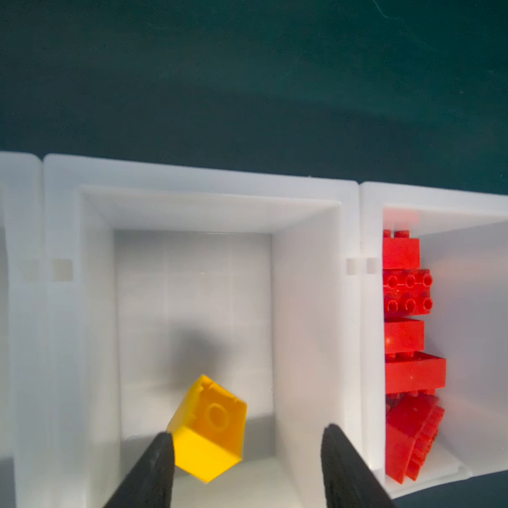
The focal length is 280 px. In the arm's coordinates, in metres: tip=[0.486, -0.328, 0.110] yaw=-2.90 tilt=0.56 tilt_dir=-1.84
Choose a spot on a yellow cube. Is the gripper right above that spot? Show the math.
Yellow cube: pixel (211, 429)
Spot straight below the gripper: (218, 404)
Offset right in the picture ≈ -0.005 m
Offset up in the picture ≈ -0.006 m
Picture right, in the arm's axes = (cos(yaw), sin(yaw)) = (cos(-2.90), sin(-2.90)) = (-0.971, -0.239)
Picture up, in the arm's axes = (-sin(yaw), cos(yaw)) = (0.239, -0.971)
Move = offset right · picture right + offset up · picture up = -0.005 · (-0.971, -0.239) + (-0.006) · (0.239, -0.971) = (0.003, 0.007) m
Goal = tip + move = (0.486, -0.328) + (0.003, 0.007) = (0.489, -0.321) m
Length of the move = √(0.003² + 0.007²) = 0.008 m
Lined up (within 0.02 m)? 0.008 < 0.02, so yes
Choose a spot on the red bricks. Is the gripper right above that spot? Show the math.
Red bricks: pixel (410, 348)
Spot straight below the gripper: (218, 404)
Offset right in the picture ≈ 0.139 m
Offset up in the picture ≈ 0.008 m
Picture right, in the arm's axes = (cos(yaw), sin(yaw)) = (cos(-2.90), sin(-2.90)) = (-0.971, -0.239)
Picture up, in the arm's axes = (-sin(yaw), cos(yaw)) = (0.239, -0.971)
Move = offset right · picture right + offset up · picture up = 0.139 · (-0.971, -0.239) + 0.008 · (0.239, -0.971) = (-0.133, -0.041) m
Goal = tip + move = (0.486, -0.328) + (-0.133, -0.041) = (0.353, -0.369) m
Length of the move = √((-0.133)² + (-0.041)²) = 0.139 m
Lined up (within 0.02 m)? 0.139 ≥ 0.02, so no
